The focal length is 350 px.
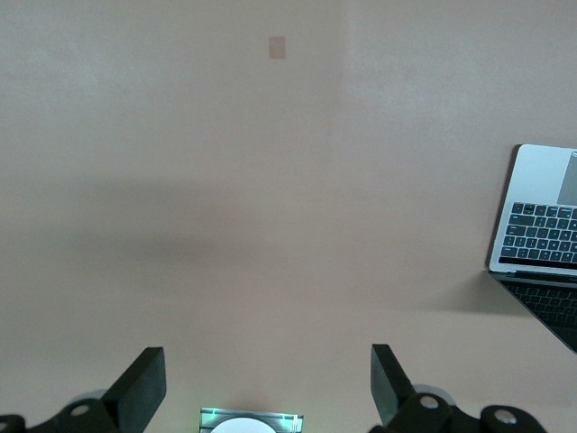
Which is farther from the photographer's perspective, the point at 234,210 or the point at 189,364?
the point at 189,364

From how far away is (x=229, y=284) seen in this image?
59.6 centimetres

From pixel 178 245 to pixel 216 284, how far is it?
9.2cm

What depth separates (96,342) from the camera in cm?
62.5

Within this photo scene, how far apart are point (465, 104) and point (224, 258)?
17.61 inches

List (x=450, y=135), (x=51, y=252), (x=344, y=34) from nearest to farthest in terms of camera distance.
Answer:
1. (x=344, y=34)
2. (x=450, y=135)
3. (x=51, y=252)

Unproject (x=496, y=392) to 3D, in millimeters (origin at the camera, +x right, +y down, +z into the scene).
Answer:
(385, 324, 650)

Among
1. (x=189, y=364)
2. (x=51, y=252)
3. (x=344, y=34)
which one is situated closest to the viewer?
(x=344, y=34)

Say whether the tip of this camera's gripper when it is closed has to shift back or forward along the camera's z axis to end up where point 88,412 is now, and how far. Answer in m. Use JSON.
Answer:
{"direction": "back", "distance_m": 0.062}

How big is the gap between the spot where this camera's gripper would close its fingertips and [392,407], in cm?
6.6

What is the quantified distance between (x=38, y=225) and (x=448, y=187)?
0.670 m

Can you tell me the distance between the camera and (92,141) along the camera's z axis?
21.12 inches

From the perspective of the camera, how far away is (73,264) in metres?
0.587

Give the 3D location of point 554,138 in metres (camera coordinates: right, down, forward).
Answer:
(0.407, -0.126, 0.535)

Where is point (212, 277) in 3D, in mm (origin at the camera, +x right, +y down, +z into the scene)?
(-134, 97, 592)

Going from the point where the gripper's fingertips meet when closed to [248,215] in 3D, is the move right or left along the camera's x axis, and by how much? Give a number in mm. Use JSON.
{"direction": "left", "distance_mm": 59}

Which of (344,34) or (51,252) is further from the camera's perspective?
(51,252)

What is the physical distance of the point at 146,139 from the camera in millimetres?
536

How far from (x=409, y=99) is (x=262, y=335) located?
1.502 feet

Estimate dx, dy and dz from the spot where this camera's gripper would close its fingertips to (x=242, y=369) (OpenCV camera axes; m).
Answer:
(-0.078, 0.211, 0.473)

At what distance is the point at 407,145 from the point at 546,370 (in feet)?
1.633

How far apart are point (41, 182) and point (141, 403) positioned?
562 millimetres

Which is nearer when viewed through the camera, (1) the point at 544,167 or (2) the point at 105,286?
(1) the point at 544,167

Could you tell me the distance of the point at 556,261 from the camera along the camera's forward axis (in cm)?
58.0

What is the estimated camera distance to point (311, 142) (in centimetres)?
53.7

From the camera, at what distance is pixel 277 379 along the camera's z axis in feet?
2.109

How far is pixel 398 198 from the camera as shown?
558mm
